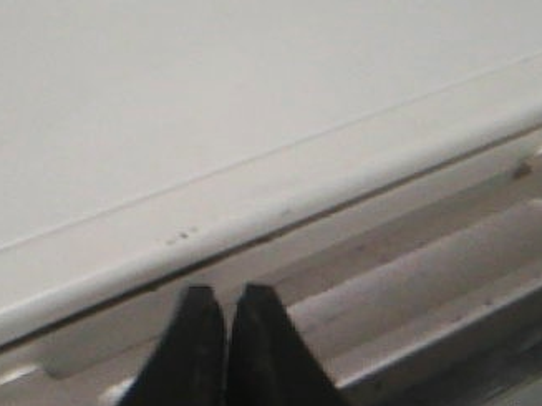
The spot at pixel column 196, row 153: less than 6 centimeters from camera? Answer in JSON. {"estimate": false}
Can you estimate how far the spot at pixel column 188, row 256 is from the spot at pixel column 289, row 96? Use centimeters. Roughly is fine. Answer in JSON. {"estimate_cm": 4}
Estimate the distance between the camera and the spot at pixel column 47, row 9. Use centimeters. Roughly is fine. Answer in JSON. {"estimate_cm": 19}
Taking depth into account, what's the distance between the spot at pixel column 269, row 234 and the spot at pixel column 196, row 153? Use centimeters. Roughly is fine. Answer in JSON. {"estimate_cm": 2}
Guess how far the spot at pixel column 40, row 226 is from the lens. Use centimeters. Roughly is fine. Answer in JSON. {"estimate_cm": 14}
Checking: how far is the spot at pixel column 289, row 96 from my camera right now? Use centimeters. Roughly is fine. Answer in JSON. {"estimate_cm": 17}
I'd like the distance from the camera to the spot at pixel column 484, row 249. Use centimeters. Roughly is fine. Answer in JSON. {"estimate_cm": 16}
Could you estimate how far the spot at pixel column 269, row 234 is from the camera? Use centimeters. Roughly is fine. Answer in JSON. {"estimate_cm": 15}
